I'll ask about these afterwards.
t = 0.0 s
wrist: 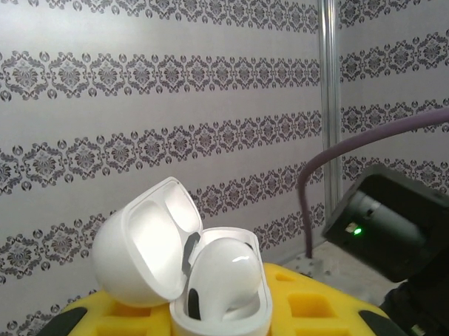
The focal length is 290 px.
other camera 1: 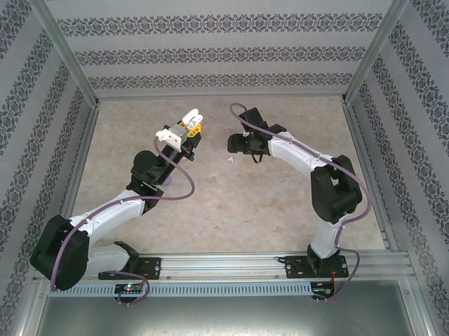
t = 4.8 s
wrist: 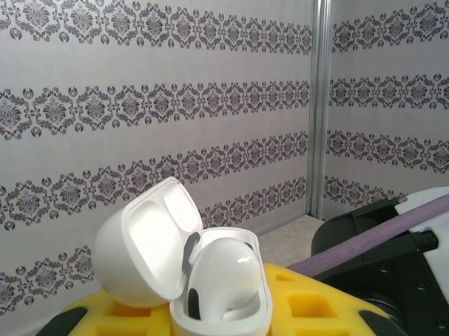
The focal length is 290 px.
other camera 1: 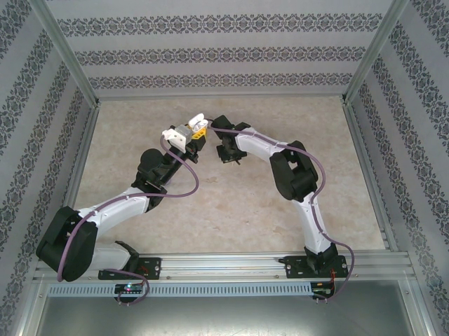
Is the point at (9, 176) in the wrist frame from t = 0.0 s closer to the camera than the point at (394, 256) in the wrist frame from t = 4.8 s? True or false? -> False.
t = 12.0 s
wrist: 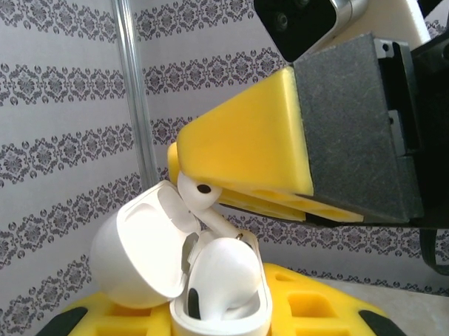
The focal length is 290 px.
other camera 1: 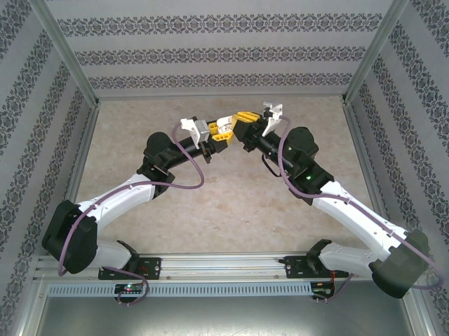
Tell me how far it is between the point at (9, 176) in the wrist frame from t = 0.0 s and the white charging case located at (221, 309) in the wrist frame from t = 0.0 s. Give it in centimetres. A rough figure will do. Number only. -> 49
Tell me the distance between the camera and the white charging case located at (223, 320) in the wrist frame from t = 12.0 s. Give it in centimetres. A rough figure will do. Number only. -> 6
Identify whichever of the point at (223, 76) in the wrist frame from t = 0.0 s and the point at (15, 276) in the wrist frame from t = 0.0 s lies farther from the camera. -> point at (223, 76) in the wrist frame from t = 0.0 s
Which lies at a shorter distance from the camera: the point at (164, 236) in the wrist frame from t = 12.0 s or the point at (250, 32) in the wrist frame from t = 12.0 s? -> point at (164, 236) in the wrist frame from t = 12.0 s
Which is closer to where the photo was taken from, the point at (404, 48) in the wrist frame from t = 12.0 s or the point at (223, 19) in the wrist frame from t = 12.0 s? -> point at (404, 48) in the wrist frame from t = 12.0 s
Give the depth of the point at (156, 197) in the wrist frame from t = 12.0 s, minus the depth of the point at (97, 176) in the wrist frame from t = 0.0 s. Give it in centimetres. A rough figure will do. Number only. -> -42
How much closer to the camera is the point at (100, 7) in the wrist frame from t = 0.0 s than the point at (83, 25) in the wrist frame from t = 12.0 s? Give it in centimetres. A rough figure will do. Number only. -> 16
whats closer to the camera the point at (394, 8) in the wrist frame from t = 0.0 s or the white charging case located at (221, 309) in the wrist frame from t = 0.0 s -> white charging case located at (221, 309) in the wrist frame from t = 0.0 s
